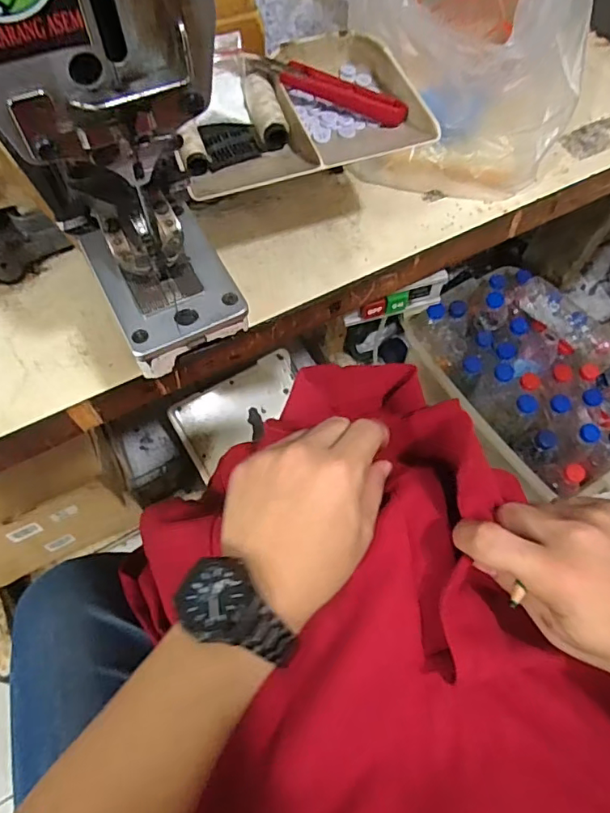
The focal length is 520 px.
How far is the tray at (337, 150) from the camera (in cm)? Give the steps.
Edges: (188, 189), (438, 123)
Physical size ≈ 16.7 cm
Size in pixels = √((438 − 188)² + (189 − 123)²) = 259 px
Distance from the camera = focal length × physical size ÷ size in pixels = 520 × 16.7 ÷ 259 = 33.5 cm
